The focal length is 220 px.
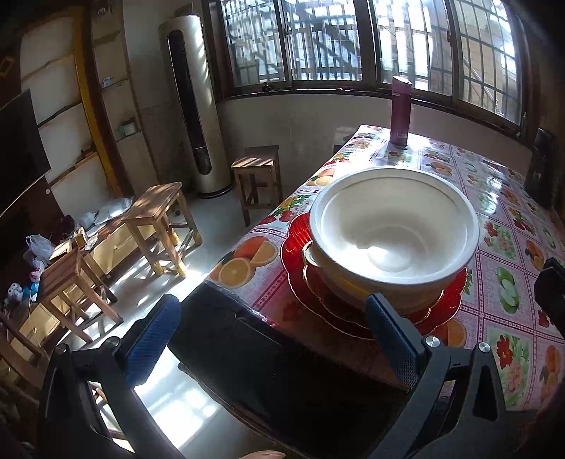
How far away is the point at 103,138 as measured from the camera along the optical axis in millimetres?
1223

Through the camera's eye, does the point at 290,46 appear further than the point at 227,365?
Yes

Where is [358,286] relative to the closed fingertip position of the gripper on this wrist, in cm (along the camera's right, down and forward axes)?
(5.7, 0.2, 0.2)

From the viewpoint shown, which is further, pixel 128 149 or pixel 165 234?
pixel 128 149

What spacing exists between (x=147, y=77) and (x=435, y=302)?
82.78 inches

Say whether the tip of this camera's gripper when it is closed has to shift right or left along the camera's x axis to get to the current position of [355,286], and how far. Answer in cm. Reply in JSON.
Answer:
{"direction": "right", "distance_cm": 5.6}

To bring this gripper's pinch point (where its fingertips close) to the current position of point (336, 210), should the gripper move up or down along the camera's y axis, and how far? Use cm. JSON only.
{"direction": "up", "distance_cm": 5.6}

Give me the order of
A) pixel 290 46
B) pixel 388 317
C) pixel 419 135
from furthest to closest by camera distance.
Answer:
pixel 290 46
pixel 419 135
pixel 388 317

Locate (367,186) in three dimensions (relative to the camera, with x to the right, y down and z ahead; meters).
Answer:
(0.104, -0.048, 0.216)

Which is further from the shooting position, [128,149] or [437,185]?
[128,149]

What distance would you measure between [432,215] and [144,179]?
6.523 feet

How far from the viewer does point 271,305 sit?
0.711 ft

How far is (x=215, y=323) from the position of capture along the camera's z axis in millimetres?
205

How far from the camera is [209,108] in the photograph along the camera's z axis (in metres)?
1.577

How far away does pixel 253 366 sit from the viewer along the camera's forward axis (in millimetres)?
167

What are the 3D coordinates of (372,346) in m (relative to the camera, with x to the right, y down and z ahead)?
(0.094, 0.107, 0.167)

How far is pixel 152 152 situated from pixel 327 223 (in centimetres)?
191.5

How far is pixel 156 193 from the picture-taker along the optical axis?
1.164 meters

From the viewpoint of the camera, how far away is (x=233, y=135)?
75.69 inches

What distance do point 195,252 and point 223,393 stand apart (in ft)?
4.524

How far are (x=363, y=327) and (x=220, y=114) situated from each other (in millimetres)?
2147

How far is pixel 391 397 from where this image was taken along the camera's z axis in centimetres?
12.4

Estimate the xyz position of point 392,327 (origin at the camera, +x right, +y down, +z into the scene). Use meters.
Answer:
(0.052, 0.041, 0.077)

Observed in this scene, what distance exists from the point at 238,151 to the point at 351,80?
1.241 meters

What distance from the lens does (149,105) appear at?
1398mm

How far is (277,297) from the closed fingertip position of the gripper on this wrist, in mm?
100

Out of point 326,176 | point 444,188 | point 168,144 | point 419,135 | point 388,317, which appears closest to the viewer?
point 388,317
